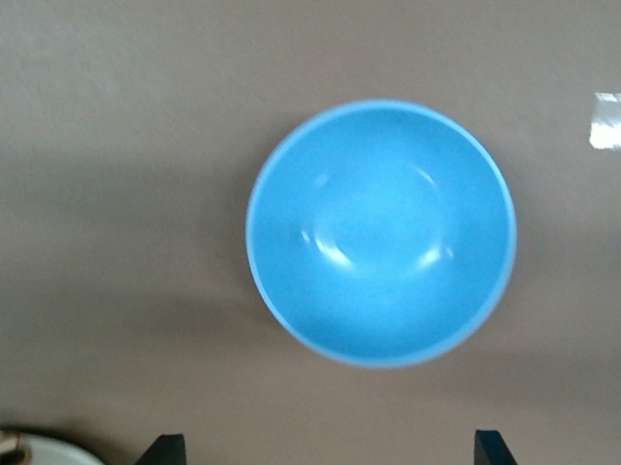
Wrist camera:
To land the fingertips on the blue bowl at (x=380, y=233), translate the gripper 20 mm to the right, 66 mm up and 131 mm forward.
